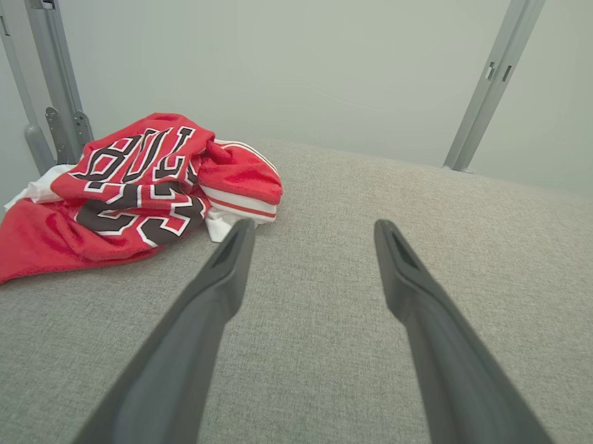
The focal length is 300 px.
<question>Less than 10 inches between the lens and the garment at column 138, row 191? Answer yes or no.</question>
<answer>yes</answer>
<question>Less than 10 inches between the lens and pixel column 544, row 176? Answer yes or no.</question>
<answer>no</answer>
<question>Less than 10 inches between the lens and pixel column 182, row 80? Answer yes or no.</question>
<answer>no</answer>
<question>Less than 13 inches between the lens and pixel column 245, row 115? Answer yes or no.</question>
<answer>no</answer>
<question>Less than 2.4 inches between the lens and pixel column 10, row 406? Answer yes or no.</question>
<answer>no</answer>
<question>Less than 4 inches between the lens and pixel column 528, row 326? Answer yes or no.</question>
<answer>no</answer>
